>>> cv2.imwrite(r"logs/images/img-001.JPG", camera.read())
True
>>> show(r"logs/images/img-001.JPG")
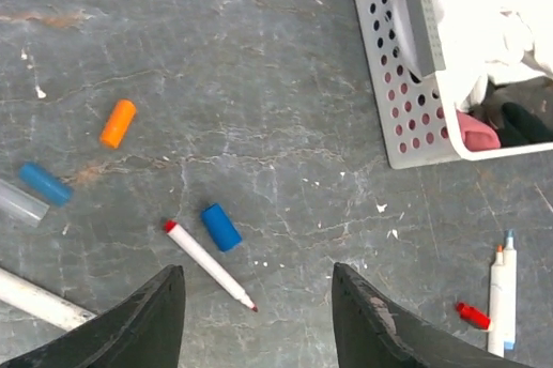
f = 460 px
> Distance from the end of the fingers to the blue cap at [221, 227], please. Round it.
0.16 meters
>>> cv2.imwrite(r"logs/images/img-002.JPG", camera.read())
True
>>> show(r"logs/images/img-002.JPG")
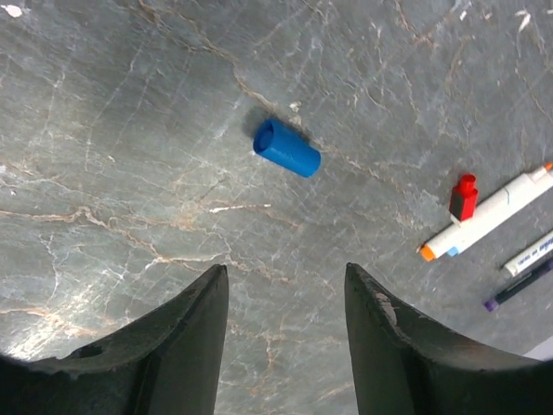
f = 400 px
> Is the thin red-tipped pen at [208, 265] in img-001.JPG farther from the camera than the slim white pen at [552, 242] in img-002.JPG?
Nope
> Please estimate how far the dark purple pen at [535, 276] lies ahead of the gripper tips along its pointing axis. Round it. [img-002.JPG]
0.14 meters
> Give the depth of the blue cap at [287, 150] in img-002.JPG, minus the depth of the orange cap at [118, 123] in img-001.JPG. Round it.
-0.11 meters
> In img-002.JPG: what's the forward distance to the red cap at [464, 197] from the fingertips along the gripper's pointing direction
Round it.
0.10 meters
